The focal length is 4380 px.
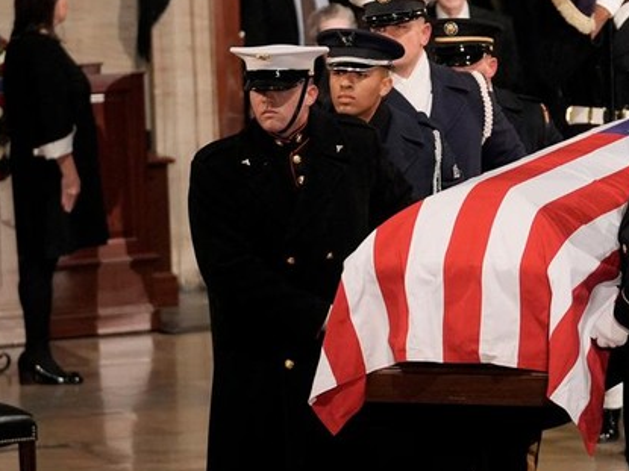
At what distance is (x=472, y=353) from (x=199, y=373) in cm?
994

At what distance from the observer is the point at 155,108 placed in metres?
25.0

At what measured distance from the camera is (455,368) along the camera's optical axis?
32.3 ft

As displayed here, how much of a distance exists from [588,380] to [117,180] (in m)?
12.6

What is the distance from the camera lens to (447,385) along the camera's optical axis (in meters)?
9.82

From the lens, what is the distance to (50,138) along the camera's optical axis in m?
19.3

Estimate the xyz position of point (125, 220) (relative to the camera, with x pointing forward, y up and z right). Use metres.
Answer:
(22.24, 0.08, -0.96)

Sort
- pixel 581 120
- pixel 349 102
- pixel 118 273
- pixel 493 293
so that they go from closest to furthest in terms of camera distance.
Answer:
pixel 493 293 < pixel 349 102 < pixel 581 120 < pixel 118 273

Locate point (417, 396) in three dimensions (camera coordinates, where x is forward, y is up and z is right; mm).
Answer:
(9941, -365, 234)

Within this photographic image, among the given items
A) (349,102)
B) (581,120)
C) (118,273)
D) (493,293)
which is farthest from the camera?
(118,273)

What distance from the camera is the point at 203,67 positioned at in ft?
82.5

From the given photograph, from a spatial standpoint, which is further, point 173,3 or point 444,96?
point 173,3

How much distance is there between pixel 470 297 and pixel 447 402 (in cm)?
26

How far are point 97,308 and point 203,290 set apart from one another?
3.01 metres

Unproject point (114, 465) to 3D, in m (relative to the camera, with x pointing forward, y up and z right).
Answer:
(15.91, -0.84, -0.73)

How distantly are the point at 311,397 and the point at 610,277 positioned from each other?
2.48 feet

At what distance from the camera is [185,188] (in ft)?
81.1

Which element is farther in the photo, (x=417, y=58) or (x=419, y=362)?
(x=417, y=58)

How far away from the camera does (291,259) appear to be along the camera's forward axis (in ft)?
34.8

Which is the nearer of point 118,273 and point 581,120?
point 581,120

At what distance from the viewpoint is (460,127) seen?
12504 mm

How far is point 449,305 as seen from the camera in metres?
9.78

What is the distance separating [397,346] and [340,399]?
230 mm
